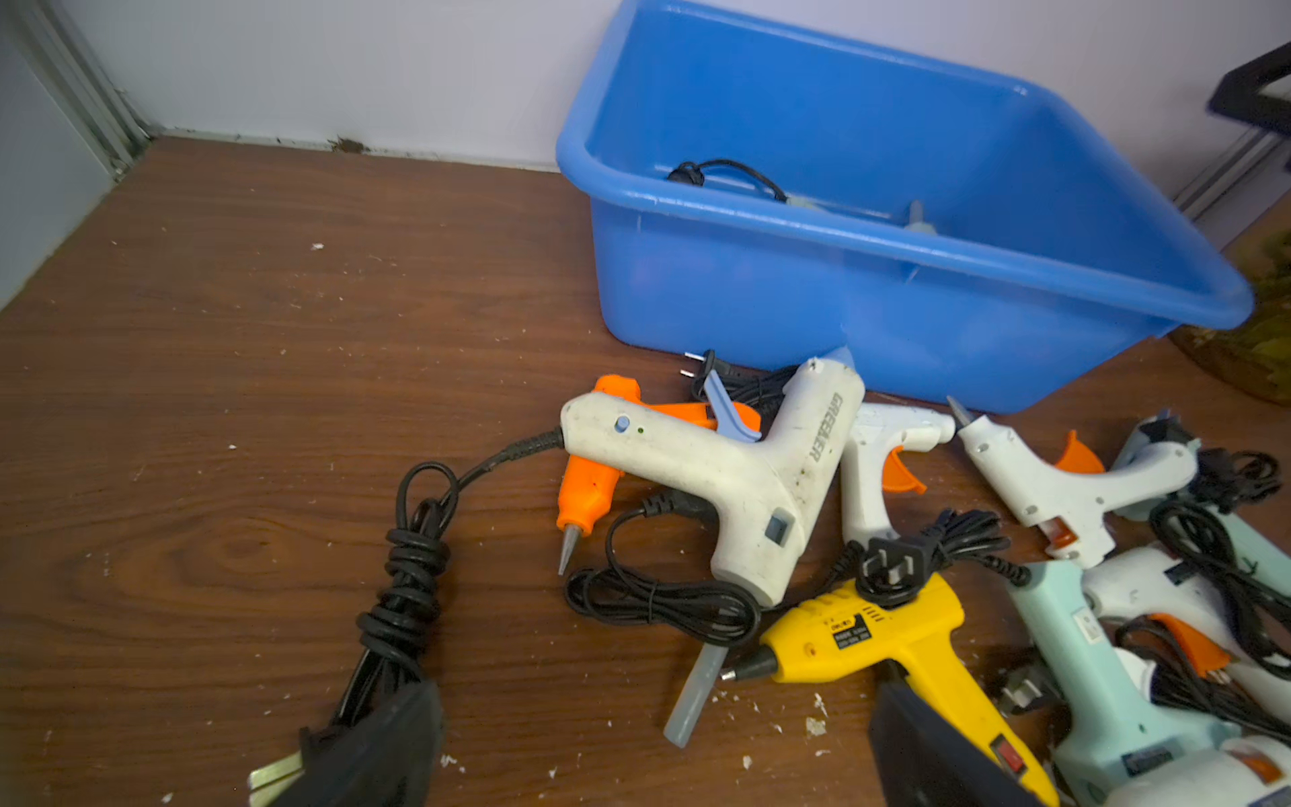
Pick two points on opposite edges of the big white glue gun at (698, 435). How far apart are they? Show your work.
True size ≈ 12.4 cm
Endpoints: (609, 394), (824, 494)
Size in pixels = √((824 − 609)² + (494 − 394)²) = 237 px
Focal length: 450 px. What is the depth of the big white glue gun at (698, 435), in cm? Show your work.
Depth = focal length × true size ÷ size in pixels = 450 × 12.4 ÷ 237 = 23.5 cm
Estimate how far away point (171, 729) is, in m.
0.184
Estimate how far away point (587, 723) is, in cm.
20.7
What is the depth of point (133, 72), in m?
0.404
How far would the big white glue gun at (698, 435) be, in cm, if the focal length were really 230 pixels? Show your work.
Depth = focal length × true size ÷ size in pixels = 230 × 12.4 ÷ 237 = 12.0 cm
